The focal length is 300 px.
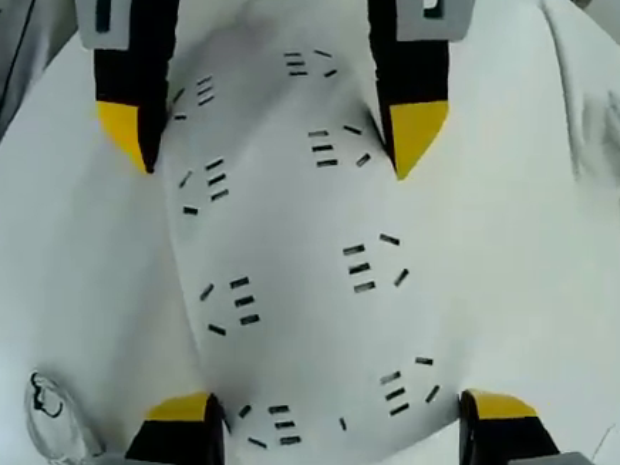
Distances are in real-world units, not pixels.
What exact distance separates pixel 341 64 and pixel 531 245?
0.446 ft

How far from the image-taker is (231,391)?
0.097 metres

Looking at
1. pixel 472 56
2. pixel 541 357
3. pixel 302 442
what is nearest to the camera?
pixel 302 442

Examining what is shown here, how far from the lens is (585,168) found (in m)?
0.134

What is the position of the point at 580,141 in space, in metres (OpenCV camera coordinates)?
(0.183, -0.072, 0.137)

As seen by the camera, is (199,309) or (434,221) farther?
(434,221)

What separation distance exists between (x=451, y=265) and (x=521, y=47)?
0.618 feet

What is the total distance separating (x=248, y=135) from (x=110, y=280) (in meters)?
0.103

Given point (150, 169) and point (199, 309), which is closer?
point (199, 309)

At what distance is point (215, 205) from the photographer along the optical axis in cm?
11.4

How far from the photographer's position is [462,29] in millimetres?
67

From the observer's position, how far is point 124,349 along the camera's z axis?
0.125 metres

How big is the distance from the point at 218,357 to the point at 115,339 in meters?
0.074

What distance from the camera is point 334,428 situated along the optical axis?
8.9 centimetres

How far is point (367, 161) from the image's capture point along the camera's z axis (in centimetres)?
11.8

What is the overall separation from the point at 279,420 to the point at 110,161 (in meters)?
0.163

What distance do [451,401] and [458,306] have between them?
0.150ft

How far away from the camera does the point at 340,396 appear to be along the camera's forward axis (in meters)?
0.092

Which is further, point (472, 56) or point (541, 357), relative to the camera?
point (472, 56)

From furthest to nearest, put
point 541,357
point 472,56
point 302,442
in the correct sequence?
1. point 472,56
2. point 541,357
3. point 302,442

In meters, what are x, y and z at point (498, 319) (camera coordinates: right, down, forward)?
(0.091, 0.040, 0.120)

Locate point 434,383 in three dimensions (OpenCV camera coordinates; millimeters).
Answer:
(46, 56, 94)

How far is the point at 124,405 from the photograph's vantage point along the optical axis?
0.119 m
